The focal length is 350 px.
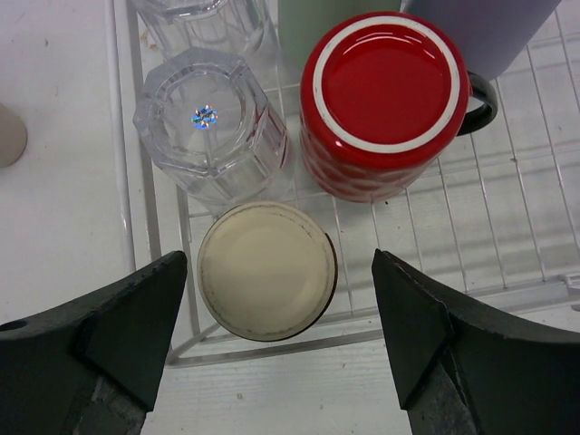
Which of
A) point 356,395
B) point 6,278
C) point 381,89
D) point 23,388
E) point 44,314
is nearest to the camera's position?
point 23,388

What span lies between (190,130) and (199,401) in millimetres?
220

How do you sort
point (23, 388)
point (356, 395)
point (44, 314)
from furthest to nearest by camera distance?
point (356, 395) > point (44, 314) > point (23, 388)

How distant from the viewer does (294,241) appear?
0.162m

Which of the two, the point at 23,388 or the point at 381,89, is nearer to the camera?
the point at 23,388

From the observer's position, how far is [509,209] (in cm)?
28.4

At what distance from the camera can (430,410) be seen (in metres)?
0.094

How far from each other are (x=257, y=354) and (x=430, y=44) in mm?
243

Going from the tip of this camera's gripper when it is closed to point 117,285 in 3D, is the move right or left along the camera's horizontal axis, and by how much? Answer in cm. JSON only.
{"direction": "left", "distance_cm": 4.7}

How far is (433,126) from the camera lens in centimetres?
16.2

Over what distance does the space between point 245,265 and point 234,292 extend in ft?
0.042

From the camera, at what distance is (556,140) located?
0.288 m

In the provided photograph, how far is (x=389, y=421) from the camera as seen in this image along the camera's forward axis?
27.2 cm

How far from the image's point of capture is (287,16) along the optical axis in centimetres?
21.8

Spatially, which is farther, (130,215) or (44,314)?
(130,215)

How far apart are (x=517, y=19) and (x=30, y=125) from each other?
1.252 feet

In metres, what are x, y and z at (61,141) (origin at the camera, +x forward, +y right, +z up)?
(0.312, -0.209, 0.070)

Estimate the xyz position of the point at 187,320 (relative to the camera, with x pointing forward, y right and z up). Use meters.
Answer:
(0.288, -0.089, -0.082)

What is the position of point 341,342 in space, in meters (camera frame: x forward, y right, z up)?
(0.280, 0.036, -0.097)

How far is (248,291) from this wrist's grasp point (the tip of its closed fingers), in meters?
0.020

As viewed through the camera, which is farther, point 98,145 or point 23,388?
point 98,145

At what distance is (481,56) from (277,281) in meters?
0.187

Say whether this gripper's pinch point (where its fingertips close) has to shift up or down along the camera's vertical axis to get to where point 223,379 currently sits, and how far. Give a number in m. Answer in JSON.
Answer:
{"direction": "down", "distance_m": 0.103}

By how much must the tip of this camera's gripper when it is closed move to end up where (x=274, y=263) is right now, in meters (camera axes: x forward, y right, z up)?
(0.013, -0.002, 0.005)

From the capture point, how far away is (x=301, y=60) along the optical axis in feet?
0.791

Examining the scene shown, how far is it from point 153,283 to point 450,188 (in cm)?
24.9

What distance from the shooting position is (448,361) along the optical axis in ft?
0.274
